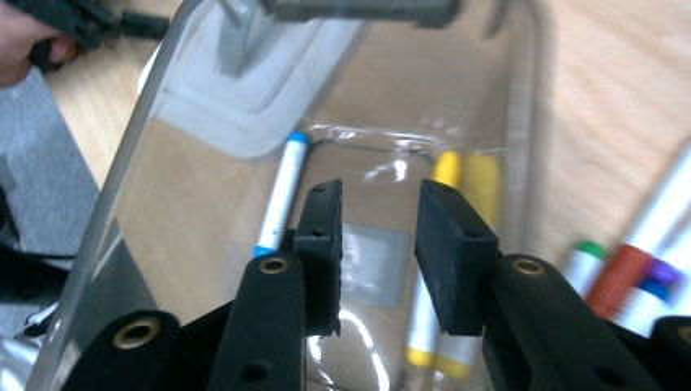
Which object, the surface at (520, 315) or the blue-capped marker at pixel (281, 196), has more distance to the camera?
The blue-capped marker at pixel (281, 196).
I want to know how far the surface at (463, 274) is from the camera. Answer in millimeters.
Approx. 75 mm.
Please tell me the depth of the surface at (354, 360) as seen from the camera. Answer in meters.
Approx. 0.229 m.
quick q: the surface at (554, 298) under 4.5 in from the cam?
Yep.
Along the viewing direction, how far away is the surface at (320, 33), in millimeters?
Approx. 306 mm.
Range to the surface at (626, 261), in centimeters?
Approx. 20.0 cm.
